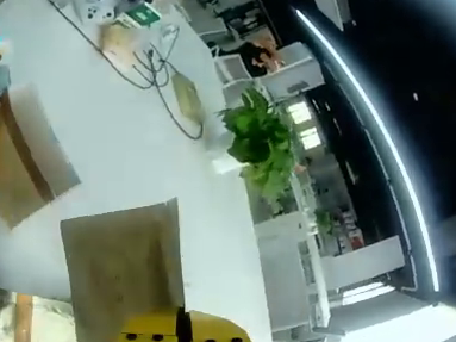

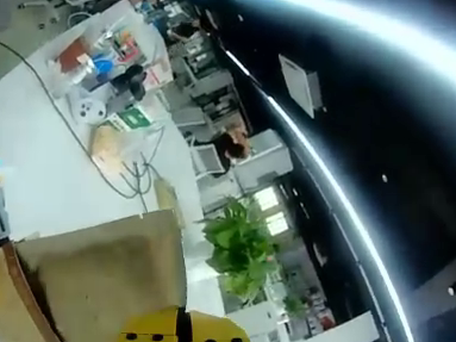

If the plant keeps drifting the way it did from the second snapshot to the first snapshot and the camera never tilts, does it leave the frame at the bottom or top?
Top
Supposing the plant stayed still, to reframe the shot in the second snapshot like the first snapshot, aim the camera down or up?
Down
